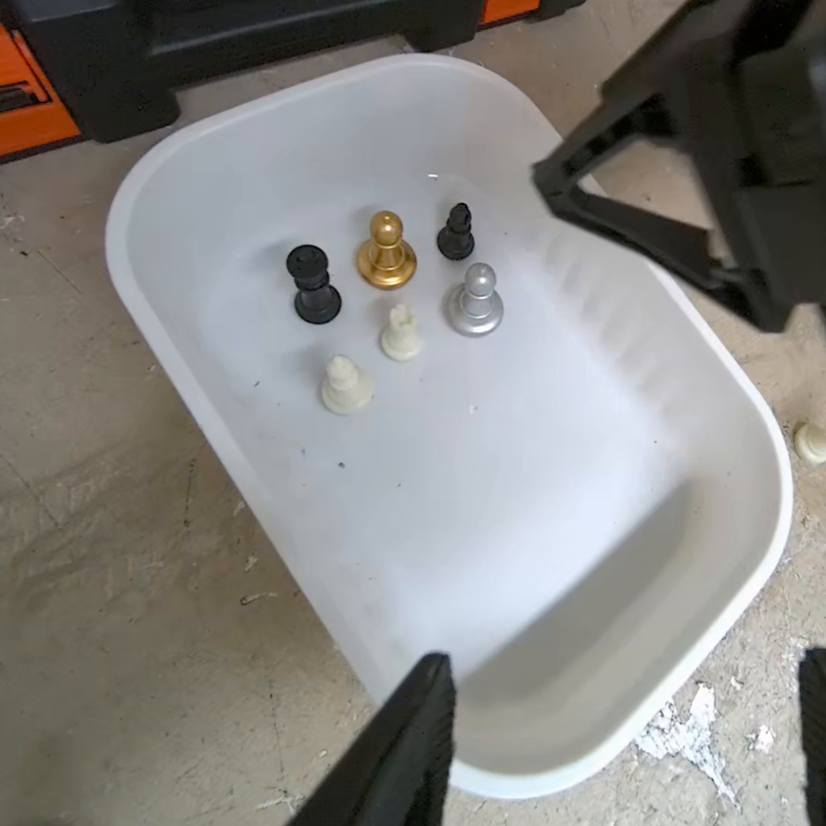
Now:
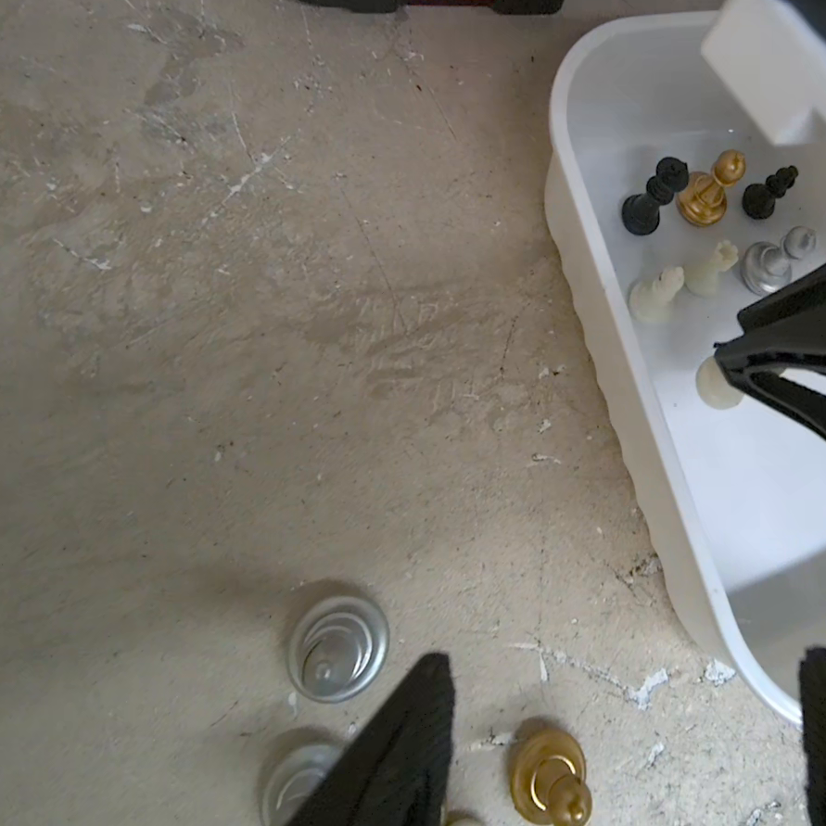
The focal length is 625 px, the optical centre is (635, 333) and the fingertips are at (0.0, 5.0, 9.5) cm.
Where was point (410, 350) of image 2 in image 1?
[66, 543]
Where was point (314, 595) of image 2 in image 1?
out of view
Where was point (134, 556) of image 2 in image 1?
out of view
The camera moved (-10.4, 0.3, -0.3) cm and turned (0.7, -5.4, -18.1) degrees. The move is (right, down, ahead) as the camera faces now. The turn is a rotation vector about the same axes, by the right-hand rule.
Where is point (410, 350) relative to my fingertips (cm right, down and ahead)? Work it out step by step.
In image 1: (66, 543)
Lens distortion: small
Without the rotation = (66, 543) rotated by (-0.7, 5.4, 18.1) degrees = (130, 370)
Shift in x = 130 - 410 = -280 px
Pixels from centre = 130 - 635 = -505 px
Depth = (focal length * move right - pixels from centre * move ahead) / shift = (625 * (-10.4) - (-505) * (-0.3)) / (-280) = (-6500 - 151.5) / (-280) = -6651.5 / (-280) = 23.8 cm
Right of the camera = (x - centre x) * depth / focal length = (410 - 635) * 23.8 / 625 = -8.6 cm
Down from the camera = (y - centre y) * depth / focal length = (350 - 333) * 23.8 / 625 = 0.6 cm
Offset = (right, down, depth) - fingertips = (-8.6, 0.6, 23.8) - (0.0, 5.0, 9.5) = (-8.6, -4.4, 14.3) cm
Is that point where the fingertips would close? no
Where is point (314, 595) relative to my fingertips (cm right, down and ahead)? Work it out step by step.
In image 1: out of view, so can't triangulate
Estimated depth ~ 20.5 cm
Right of the camera ~ -10.5 cm
Down from the camera ~ 8.1 cm
Offset = (right, down, depth) - fingertips = (-10.5, 8.1, 20.5) - (0.0, 5.0, 9.5) = (-10.5, 3.1, 11.0) cm
Is that point where the fingertips would close? no
